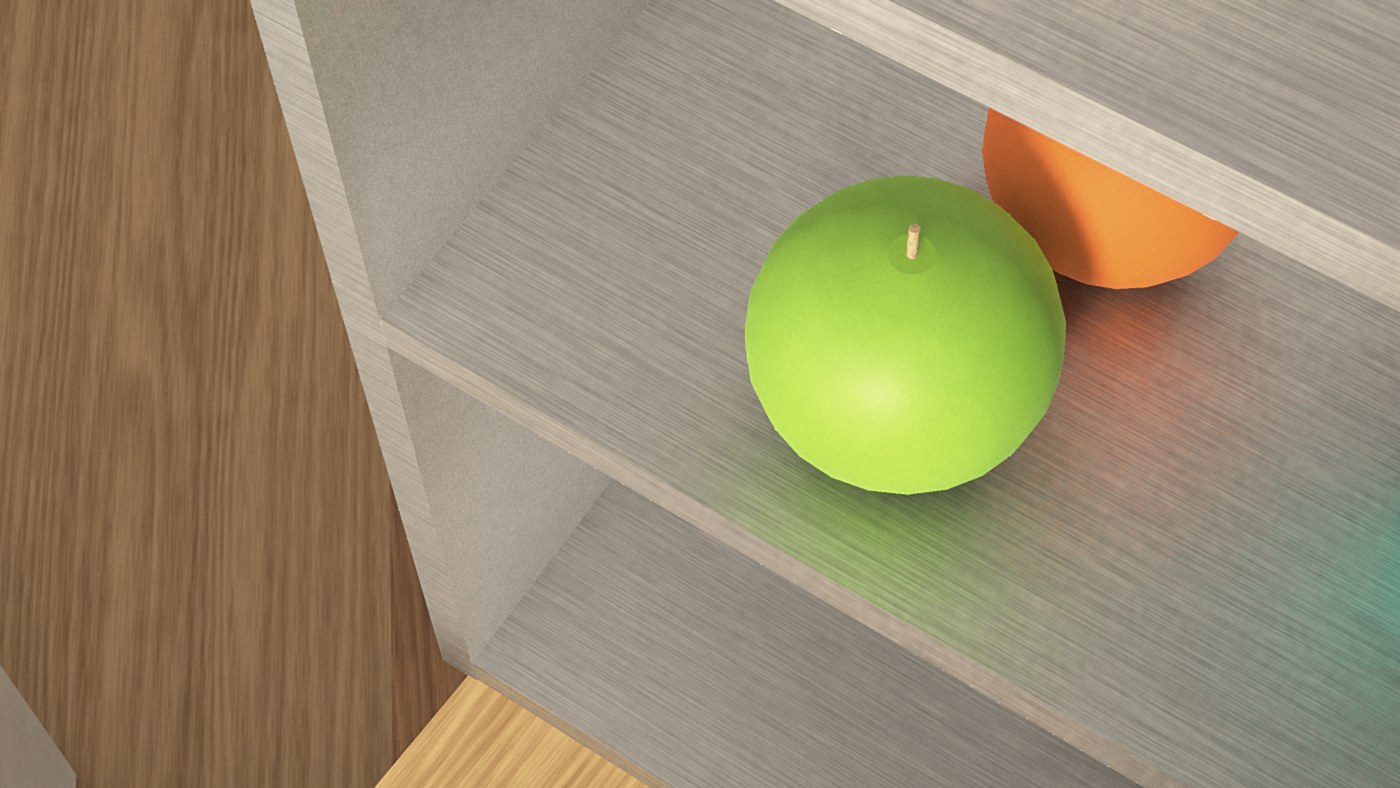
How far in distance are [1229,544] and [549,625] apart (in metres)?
0.293

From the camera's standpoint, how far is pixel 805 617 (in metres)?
0.796

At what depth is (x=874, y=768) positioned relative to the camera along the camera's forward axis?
0.769 meters

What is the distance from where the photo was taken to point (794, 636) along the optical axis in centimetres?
79.3

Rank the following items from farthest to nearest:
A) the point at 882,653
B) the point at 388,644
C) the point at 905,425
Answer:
1. the point at 388,644
2. the point at 882,653
3. the point at 905,425

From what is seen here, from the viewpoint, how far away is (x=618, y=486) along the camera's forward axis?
0.823 metres

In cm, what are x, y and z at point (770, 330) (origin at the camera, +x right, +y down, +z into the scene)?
(1.6, -1.4, 53.9)

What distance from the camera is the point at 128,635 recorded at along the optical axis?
178.8cm

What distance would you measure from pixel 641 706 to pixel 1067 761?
0.139 meters

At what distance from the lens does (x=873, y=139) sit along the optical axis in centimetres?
62.8

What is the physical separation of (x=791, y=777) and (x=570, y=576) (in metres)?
0.103

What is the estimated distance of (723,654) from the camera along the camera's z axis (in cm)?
79.0

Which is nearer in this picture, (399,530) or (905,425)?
(905,425)

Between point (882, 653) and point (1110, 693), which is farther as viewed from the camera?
point (882, 653)

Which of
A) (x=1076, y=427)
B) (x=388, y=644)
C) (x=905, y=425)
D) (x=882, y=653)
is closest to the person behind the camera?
(x=905, y=425)

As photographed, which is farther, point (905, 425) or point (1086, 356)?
point (1086, 356)

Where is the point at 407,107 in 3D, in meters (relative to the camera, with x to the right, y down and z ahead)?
(-0.069, -0.067, 0.561)

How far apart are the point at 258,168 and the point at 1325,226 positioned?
171.7 centimetres

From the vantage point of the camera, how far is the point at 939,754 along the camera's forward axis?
77.1cm

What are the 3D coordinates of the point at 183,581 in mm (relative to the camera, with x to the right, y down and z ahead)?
(-392, 142, 1809)

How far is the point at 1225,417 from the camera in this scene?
58.4cm

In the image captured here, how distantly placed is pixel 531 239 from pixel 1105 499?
0.528ft

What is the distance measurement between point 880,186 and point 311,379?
1.397 metres
